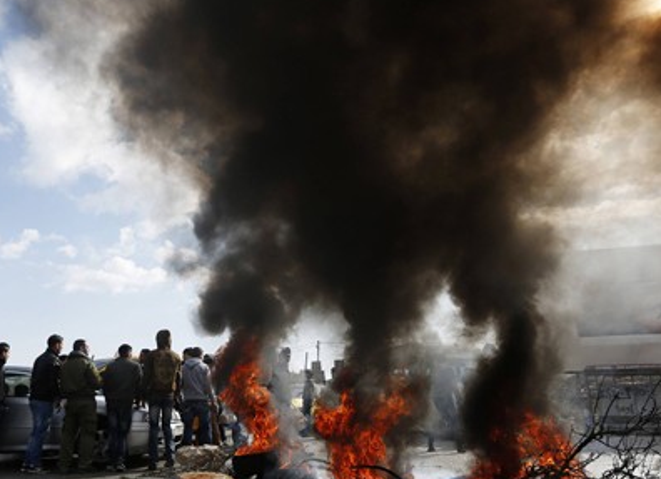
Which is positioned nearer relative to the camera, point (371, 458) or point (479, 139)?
point (371, 458)

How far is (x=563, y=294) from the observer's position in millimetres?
9343

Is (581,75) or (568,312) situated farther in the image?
(568,312)

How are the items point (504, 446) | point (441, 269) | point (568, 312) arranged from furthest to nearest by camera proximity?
point (568, 312)
point (441, 269)
point (504, 446)

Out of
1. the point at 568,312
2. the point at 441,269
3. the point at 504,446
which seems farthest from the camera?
the point at 568,312

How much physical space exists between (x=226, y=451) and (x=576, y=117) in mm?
7377

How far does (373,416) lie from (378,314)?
59.5 inches

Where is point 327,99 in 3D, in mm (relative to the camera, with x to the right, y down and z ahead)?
(-71, -2067, 8291)

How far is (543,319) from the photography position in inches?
274

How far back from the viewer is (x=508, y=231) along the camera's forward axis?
7.36 metres

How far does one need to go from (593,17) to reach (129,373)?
8.12 meters

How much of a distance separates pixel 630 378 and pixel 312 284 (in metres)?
12.3

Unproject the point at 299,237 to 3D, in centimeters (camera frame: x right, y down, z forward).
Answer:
(-50, -1, 833)

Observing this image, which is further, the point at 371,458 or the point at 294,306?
the point at 294,306

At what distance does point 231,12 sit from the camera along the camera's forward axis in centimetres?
834

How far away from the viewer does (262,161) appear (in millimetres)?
8515

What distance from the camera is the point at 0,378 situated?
26.4 feet

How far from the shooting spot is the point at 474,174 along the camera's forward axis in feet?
24.9

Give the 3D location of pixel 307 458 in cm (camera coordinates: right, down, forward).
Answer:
(-31, 297, 712)

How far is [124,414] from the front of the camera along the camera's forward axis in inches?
323

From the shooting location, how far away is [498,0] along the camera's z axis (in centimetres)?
784

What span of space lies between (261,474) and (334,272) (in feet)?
9.69

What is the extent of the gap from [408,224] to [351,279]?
3.51 ft
